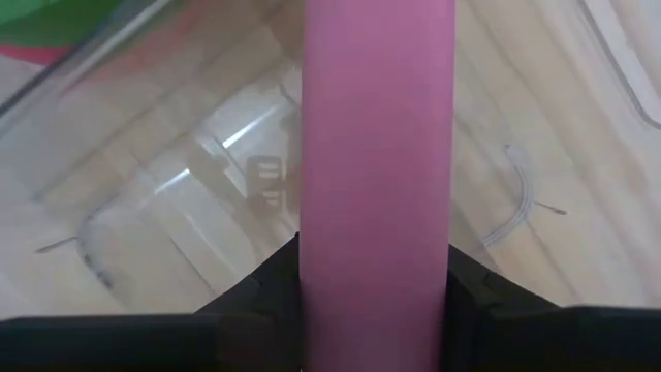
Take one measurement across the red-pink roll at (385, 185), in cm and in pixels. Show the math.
Actual span ≈ 3.0 cm
Endpoints: (302, 184), (449, 187)
Span in pixels = √((449 - 302)² + (187 - 184)²) = 147 px
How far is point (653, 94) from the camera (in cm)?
17.2
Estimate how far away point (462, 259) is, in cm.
8.3
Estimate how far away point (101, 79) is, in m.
0.170
